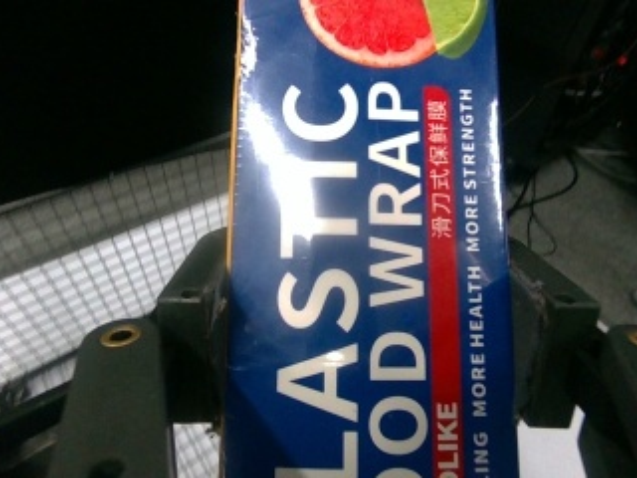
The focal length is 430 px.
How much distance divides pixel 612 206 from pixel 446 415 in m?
1.75

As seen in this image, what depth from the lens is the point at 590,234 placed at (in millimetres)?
1402

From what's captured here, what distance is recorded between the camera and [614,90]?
61.99 inches

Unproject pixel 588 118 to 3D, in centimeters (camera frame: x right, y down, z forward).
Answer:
(100.3, -44.8, 161.3)

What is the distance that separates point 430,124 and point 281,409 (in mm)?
56

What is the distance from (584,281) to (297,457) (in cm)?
143.1

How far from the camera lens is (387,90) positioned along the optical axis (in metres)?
0.08

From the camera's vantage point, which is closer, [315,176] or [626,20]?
[315,176]

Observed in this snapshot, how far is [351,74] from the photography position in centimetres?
8.1

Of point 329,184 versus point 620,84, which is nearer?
point 329,184

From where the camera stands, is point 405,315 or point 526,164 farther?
point 526,164

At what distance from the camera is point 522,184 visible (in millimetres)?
1573

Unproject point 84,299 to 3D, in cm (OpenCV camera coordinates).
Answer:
(-22.2, 5.8, 40.6)

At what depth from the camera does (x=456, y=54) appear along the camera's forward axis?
0.266 feet

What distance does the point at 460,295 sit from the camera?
0.238ft

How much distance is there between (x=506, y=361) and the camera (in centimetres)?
7.2

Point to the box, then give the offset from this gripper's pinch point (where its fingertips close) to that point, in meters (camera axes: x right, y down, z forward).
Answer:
[369, 247], offset (0.001, -0.005, -0.040)
